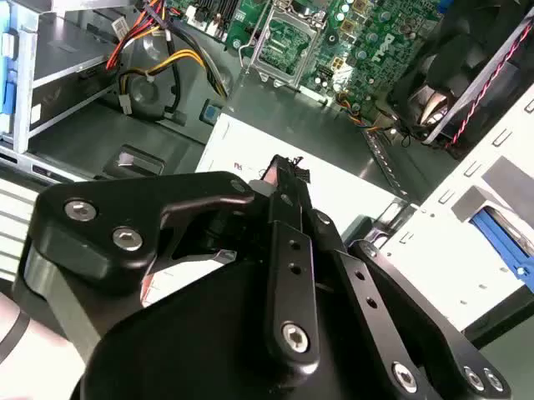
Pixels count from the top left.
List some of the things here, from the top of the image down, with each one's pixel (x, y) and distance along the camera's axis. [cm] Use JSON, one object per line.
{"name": "black cooling fan", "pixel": [471, 32], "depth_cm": 21.2}
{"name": "green motherboard", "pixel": [363, 47], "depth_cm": 29.9}
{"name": "red and black wire", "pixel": [481, 95], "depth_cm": 17.0}

